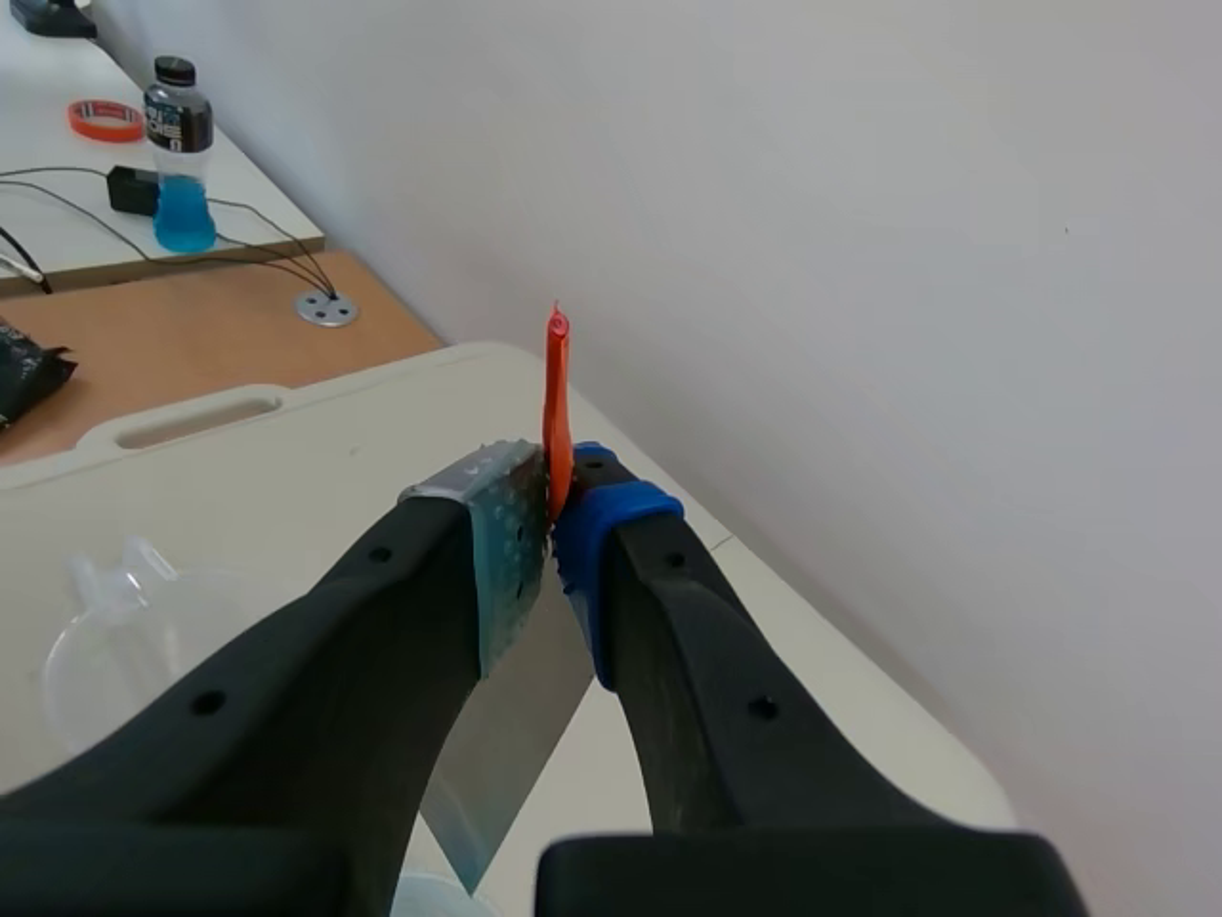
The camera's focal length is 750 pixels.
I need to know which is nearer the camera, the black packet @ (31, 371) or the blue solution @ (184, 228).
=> The black packet is closer to the camera.
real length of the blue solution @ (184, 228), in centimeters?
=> That's around 9.2 cm.
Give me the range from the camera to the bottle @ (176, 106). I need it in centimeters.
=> Approximately 81.3 cm.
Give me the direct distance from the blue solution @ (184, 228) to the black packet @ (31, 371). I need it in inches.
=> Around 12.2 in, point to point.
